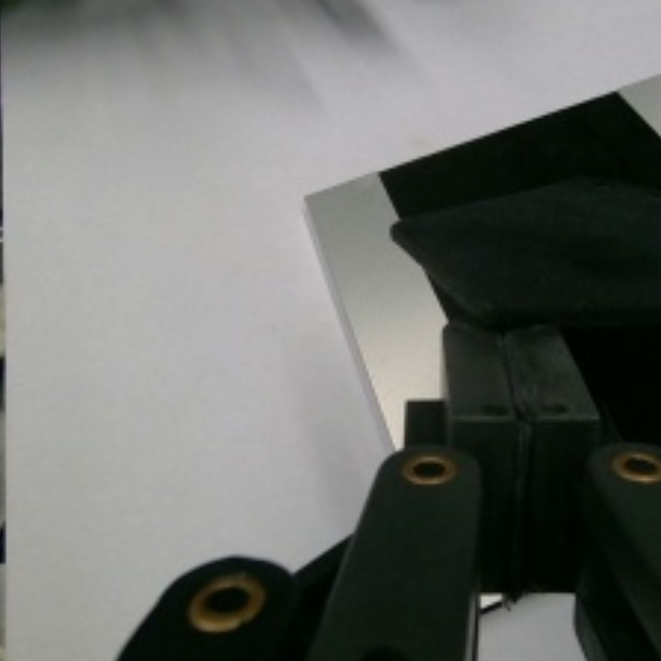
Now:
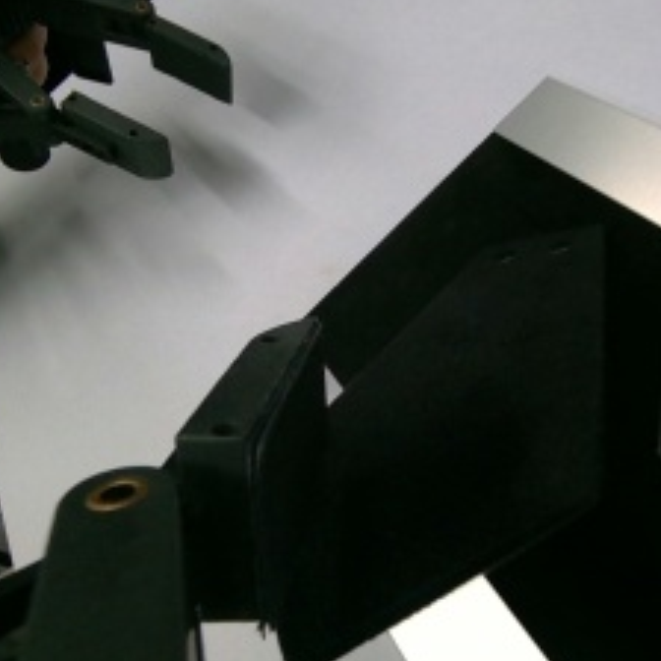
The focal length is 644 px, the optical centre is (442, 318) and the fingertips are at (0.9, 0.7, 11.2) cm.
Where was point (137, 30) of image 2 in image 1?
out of view
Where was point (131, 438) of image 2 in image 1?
[168, 208]
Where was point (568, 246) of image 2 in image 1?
out of view
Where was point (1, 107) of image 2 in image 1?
out of view
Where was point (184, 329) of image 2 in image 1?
[259, 136]
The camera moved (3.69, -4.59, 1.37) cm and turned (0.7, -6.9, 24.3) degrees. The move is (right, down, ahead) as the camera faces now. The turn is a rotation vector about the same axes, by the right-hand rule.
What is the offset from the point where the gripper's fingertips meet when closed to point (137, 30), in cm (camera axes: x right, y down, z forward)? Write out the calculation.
Same point in image 1: out of view, so can't triangulate
Depth ~ 27.2 cm
Right of the camera ~ -13.0 cm
Down from the camera ~ -12.3 cm
From the fingertips = (right, down, depth) - fingertips = (-13.0, -12.3, 27.2) - (0.9, 0.7, 11.2) = (-13.9, -13.0, 16.0) cm
If I closed now, would that point be between the fingertips? no
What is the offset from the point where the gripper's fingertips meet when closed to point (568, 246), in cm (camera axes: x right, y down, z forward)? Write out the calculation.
Same point in image 1: out of view, so can't triangulate
Depth ~ 18.4 cm
Right of the camera = (x - centre x) * depth / focal length = (568 - 442) * 18.4 / 644 = 3.6 cm
Down from the camera = (y - centre y) * depth / focal length = (246 - 318) * 18.4 / 644 = -2.1 cm
From the fingertips = (right, down, depth) - fingertips = (3.6, -2.1, 18.4) - (0.9, 0.7, 11.2) = (2.7, -2.8, 7.2) cm
If I closed now, would that point be between the fingertips? no
